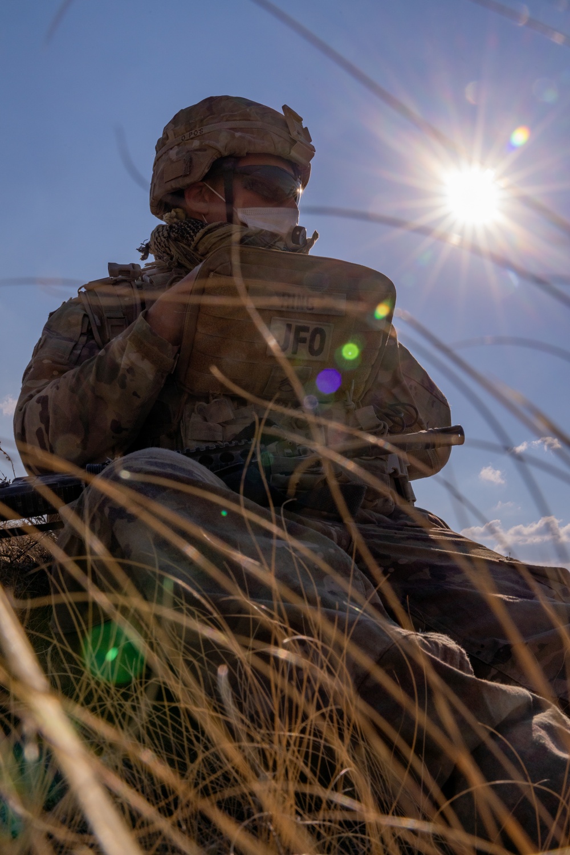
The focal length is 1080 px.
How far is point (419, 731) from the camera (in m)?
0.995
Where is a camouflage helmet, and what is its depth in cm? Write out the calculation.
Location: (224, 141)
Edge pixels: (154, 163), (301, 121)
Size in the image = √((301 − 154)² + (163 − 121)²) = 153 px
Physical size ≈ 25.4 cm
Distance = focal length × physical size / size in the image = 1080 × 25.4 / 153 = 179.3 cm
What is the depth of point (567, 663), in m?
1.271
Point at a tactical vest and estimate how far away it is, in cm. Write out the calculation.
Location: (265, 323)
Edge pixels: (85, 308), (388, 333)
Size in the image = √((388 − 85)² + (333 − 308)²) = 304 px
Physical size ≈ 43.1 cm
Distance = focal length × physical size / size in the image = 1080 × 43.1 / 304 = 153.1 cm
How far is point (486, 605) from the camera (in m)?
1.343
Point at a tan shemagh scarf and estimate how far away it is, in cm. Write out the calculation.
Location: (203, 241)
Edge pixels: (138, 248), (309, 241)
Size in the image = √((309 − 138)² + (248 − 241)²) = 171 px
Physical size ≈ 26.9 cm
Distance = focal length × physical size / size in the image = 1080 × 26.9 / 171 = 169.9 cm
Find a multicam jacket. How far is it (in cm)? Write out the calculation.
Location: (151, 398)
Edge pixels: (25, 381), (445, 401)
Size in the image = √((445 − 25)² + (401 − 381)²) = 420 px
Physical size ≈ 60.7 cm
Distance = focal length × physical size / size in the image = 1080 × 60.7 / 420 = 156.1 cm
